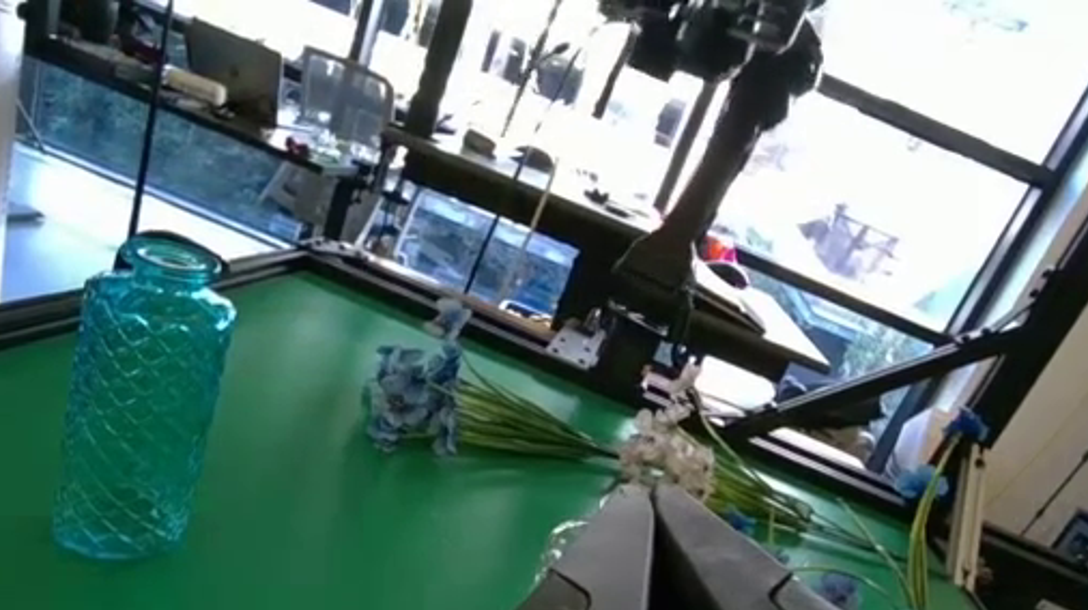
Does the right side of the frame lie nearer to the blue vase than the left side does?
No.
To put the blue vase dead centre, is aiming the camera a bit more to the right the correct fix?
No.
